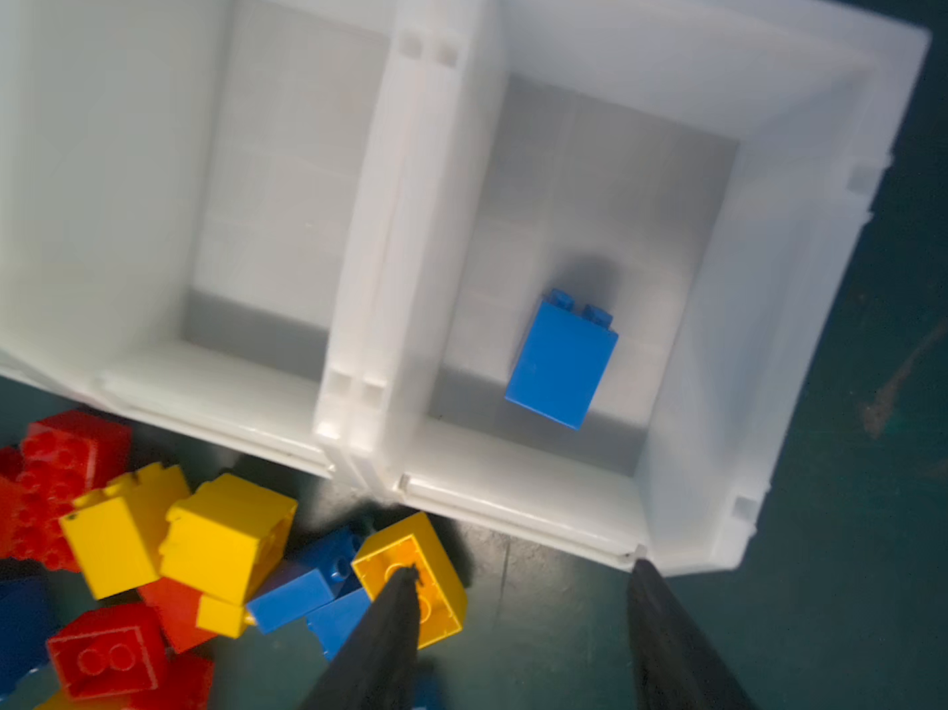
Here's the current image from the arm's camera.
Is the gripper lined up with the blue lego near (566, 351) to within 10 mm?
no
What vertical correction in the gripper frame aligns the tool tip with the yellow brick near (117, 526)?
down by 69 mm
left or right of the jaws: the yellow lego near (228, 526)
left
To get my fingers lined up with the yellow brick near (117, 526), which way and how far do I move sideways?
left by 170 mm
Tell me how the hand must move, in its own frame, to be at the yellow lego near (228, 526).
left by 120 mm; down by 67 mm; forward by 78 mm
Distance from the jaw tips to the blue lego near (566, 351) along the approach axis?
roughly 90 mm
